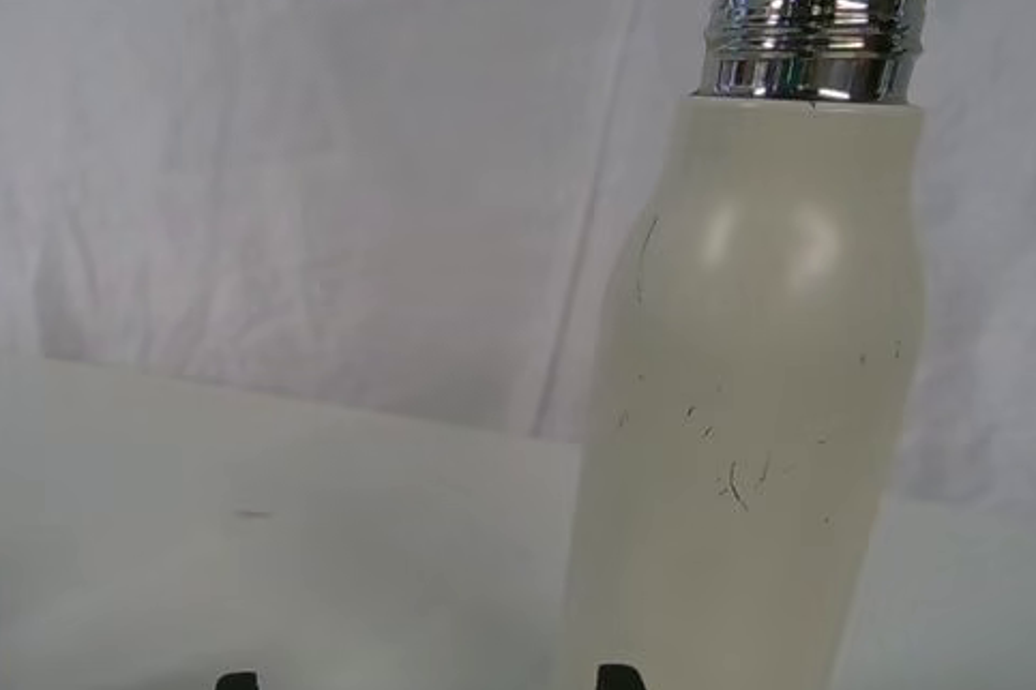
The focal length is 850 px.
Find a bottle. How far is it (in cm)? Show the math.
Pixel: (762, 307)
Edge pixels: (591, 409), (890, 450)
Span in the image = √((890 - 591)² + (450 - 409)²) = 302 px
Actual span ≈ 5.8 cm
Depth = focal length · actual span / span in the image = 850 · 5.8 / 302 = 16.3 cm
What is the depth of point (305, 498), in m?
0.450
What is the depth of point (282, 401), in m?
0.592
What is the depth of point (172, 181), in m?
0.640
